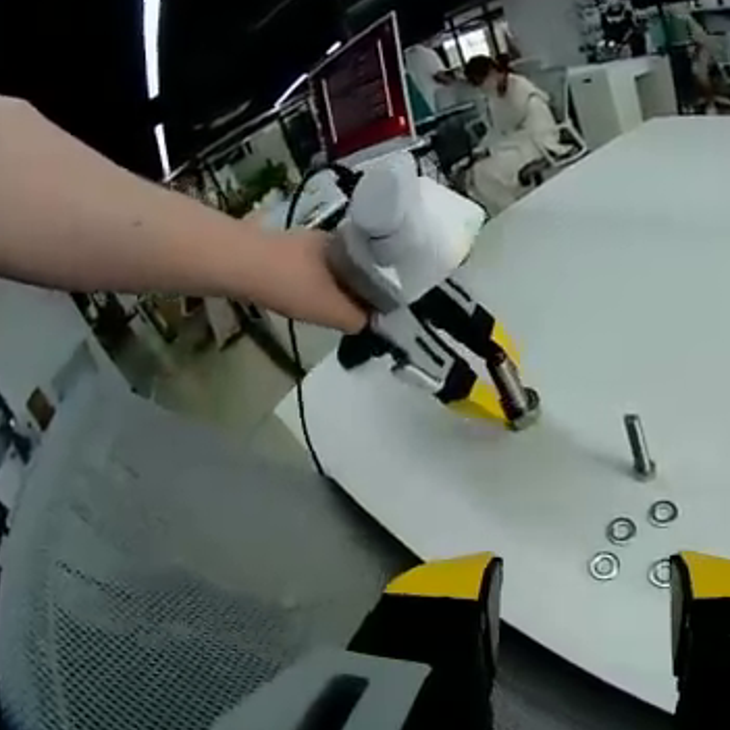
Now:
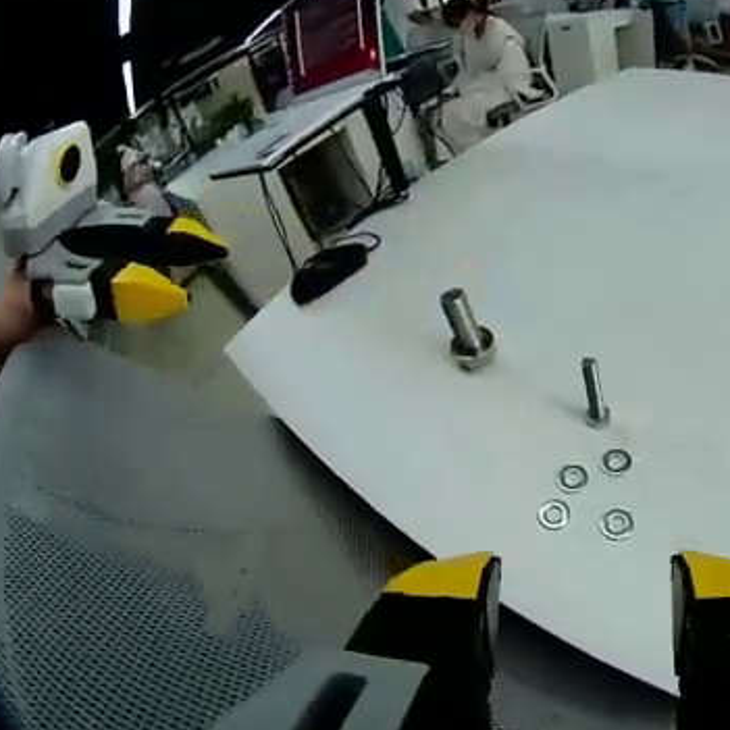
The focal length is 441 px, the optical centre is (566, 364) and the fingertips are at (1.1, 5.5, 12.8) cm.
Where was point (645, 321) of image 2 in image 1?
[684, 372]
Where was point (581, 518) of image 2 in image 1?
[630, 569]
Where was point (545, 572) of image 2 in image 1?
[594, 621]
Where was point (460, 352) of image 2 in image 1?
[507, 413]
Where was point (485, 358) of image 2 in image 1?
[531, 418]
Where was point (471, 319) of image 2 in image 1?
[516, 381]
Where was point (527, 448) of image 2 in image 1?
[574, 503]
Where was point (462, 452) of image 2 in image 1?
[512, 509]
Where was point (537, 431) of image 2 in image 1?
[584, 487]
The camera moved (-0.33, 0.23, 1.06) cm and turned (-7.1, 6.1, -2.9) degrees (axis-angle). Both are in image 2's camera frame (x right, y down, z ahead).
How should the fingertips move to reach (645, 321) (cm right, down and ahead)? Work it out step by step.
Same point in image 1: (684, 372)
Lens distortion: small
Corrected for the turn = (684, 372) rotated by (7.1, -6.1, 2.9) degrees = (636, 322)
Parallax in x = 636 - 645 = -9 px, too small to triangulate
Depth by eye ≈ 35.7 cm
Right of the camera ≈ 6.5 cm
Down from the camera ≈ -3.6 cm
From the fingertips = (right, down, depth) - fingertips = (6.5, -3.6, 35.7) - (1.1, 5.5, 12.8) = (5.4, -9.1, 22.9) cm
Between the fingers? no
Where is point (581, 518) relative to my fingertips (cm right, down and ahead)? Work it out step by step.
Same point in image 1: (630, 569)
Lens distortion: too large to triangulate
Depth by eye ≈ 25.6 cm
Right of the camera ≈ 0.9 cm
Down from the camera ≈ 9.4 cm
From the fingertips = (right, down, depth) - fingertips = (0.9, 9.4, 25.6) - (1.1, 5.5, 12.8) = (-0.2, 3.9, 12.8) cm
Between the fingers? no
